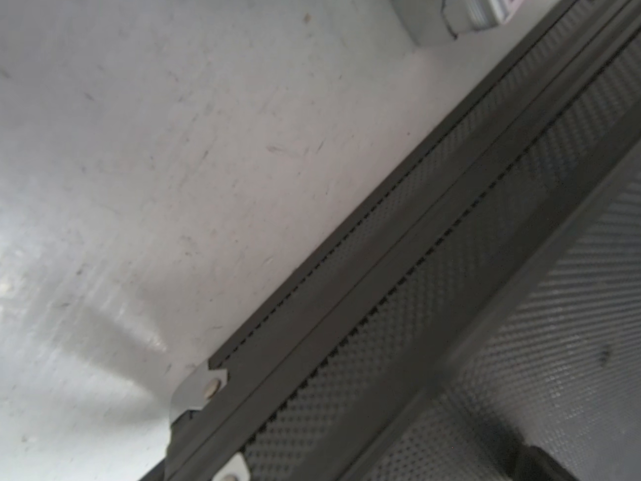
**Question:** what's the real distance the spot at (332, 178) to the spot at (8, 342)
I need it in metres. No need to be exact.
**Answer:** 0.09m.

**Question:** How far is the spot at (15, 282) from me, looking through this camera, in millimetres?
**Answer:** 73mm.

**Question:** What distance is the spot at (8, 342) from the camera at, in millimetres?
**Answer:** 76mm.

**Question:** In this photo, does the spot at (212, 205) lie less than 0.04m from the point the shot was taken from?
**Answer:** No.

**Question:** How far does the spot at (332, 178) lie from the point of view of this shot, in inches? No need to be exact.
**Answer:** 4in.

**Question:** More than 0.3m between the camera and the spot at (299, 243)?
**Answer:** No.

